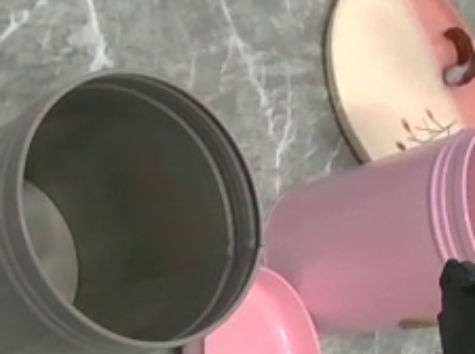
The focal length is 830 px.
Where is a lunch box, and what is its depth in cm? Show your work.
Pixel: (416, 245)
Edges: (400, 153), (431, 323)
Apparent span = √((431 − 400)² + (323 − 153)²) = 173 px
Actual span ≈ 9.9 cm
Distance = focal length × actual span / apparent span = 830 × 9.9 / 173 = 47.5 cm
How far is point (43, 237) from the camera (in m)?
0.439
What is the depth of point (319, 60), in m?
0.622
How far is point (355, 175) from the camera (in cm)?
51.3
